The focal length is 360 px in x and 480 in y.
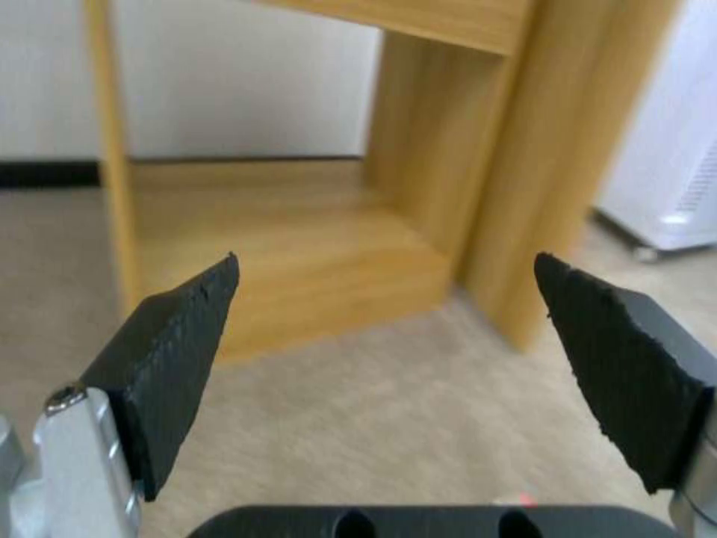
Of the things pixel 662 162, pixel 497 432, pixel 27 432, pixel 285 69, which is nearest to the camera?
pixel 27 432

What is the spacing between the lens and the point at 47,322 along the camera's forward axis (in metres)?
0.535

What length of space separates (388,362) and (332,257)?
0.551ft

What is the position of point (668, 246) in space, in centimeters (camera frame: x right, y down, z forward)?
(96.4, -4.5, 112.3)

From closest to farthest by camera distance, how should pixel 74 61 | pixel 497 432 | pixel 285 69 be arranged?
pixel 497 432
pixel 74 61
pixel 285 69

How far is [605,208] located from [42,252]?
1.509m

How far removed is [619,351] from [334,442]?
455mm

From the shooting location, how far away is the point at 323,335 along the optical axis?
2.055 feet

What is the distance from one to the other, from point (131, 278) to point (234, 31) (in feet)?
1.780

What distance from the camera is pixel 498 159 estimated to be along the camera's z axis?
0.699 metres

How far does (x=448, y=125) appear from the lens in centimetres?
67.9

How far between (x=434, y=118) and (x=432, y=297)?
26.5 centimetres

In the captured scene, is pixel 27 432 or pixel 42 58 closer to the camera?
pixel 27 432

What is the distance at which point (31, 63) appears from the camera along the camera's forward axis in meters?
0.666

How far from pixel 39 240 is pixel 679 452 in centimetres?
85.8

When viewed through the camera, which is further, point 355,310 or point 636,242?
point 636,242

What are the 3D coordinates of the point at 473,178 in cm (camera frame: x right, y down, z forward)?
(20.2, -11.7, 64.2)

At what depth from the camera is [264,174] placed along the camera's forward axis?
0.800 meters

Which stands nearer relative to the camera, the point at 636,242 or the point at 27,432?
the point at 27,432

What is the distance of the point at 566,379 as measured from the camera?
0.692 meters

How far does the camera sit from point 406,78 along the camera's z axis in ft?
2.517

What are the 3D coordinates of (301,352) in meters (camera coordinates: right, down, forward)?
(-0.096, 0.106, 0.599)

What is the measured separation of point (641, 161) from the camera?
111.4 cm
